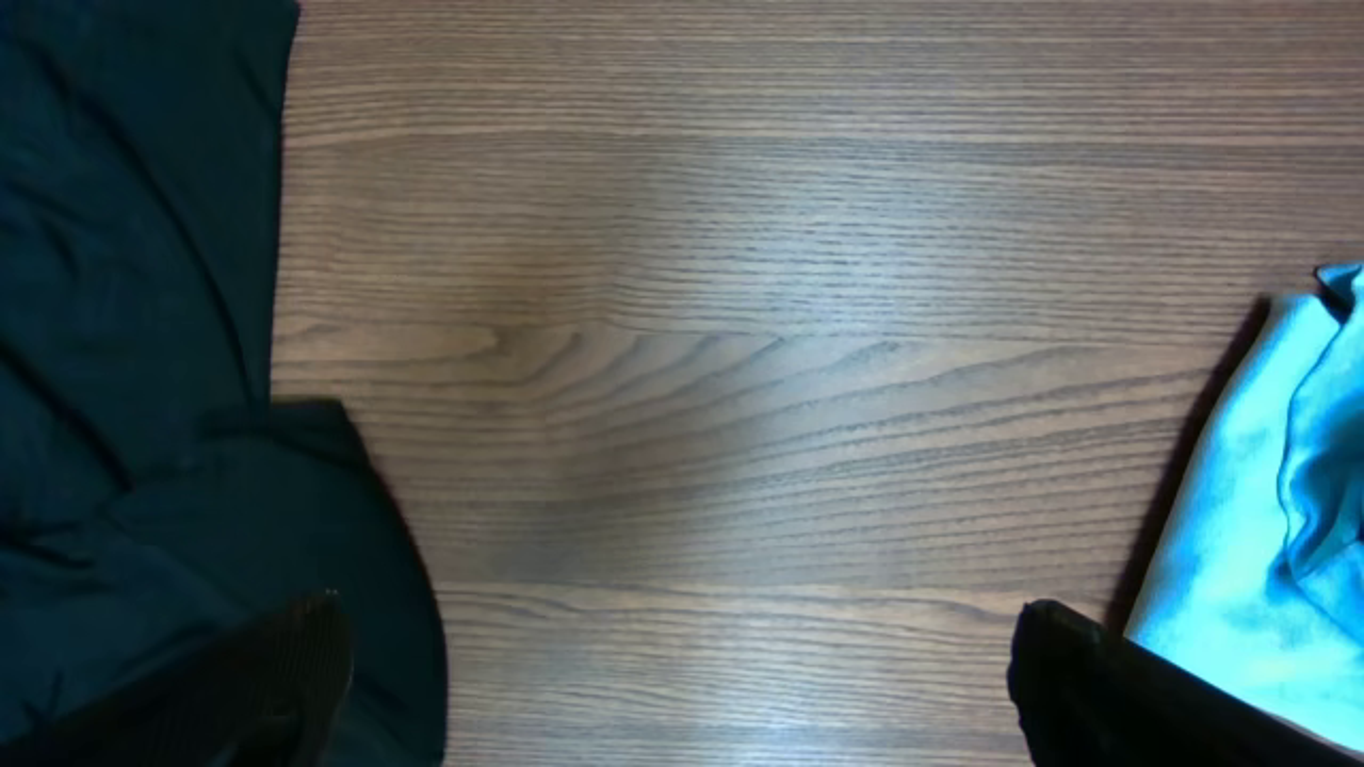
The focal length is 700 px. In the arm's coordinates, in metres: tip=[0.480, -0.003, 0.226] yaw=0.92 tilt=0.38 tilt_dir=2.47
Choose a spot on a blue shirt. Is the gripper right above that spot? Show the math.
Blue shirt: pixel (1279, 535)
Going straight down, the gripper lands at: (678, 419)
Gap right in the picture: about 0.278 m
Gap up in the picture: about -0.048 m
Picture right, in the arm's axes = (cos(yaw), sin(yaw)) = (cos(0.92), sin(0.92)) = (0.606, 0.796)
Picture up, in the arm's axes = (-sin(yaw), cos(yaw)) = (-0.796, 0.606)
Move = gap right * picture right + gap up * picture up = 0.278 * (0.606, 0.796) + (-0.048) * (-0.796, 0.606) = (0.207, 0.192) m
Target = tip + move = (0.480, -0.003) + (0.207, 0.192) = (0.687, 0.189) m
Length of the move = sqrt(0.207^2 + 0.192^2) = 0.282 m
Lined up (within 0.02 m)? 0.282 >= 0.02, so no
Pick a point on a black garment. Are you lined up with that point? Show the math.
Black garment: pixel (128, 320)
Going straight down, the gripper lands at: (678, 419)
Gap right in the picture: about -0.249 m
Gap up in the picture: about 0.043 m
Picture right, in the arm's axes = (cos(yaw), sin(yaw)) = (cos(0.92), sin(0.92)) = (0.606, 0.796)
Picture up, in the arm's axes = (-sin(yaw), cos(yaw)) = (-0.796, 0.606)
Move = gap right * picture right + gap up * picture up = -0.249 * (0.606, 0.796) + 0.043 * (-0.796, 0.606) = (-0.185, -0.172) m
Target = tip + move = (0.480, -0.003) + (-0.185, -0.172) = (0.295, -0.175) m
Length of the move = sqrt((-0.185)^2 + (-0.172)^2) = 0.253 m
Lined up (within 0.02 m)? 0.253 >= 0.02, so no
